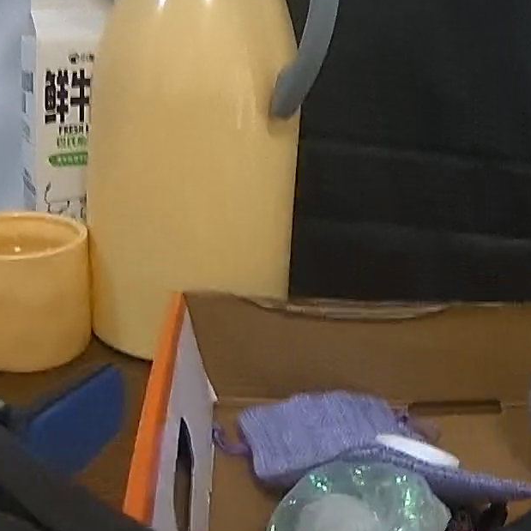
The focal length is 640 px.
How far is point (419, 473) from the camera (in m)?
0.21
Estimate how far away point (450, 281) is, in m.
0.52
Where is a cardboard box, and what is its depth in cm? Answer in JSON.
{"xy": [455, 364], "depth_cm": 35.7}
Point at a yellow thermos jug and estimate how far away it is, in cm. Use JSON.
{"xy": [202, 81], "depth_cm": 35.3}
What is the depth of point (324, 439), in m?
0.30
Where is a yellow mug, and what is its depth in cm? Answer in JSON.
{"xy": [12, 294], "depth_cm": 33.7}
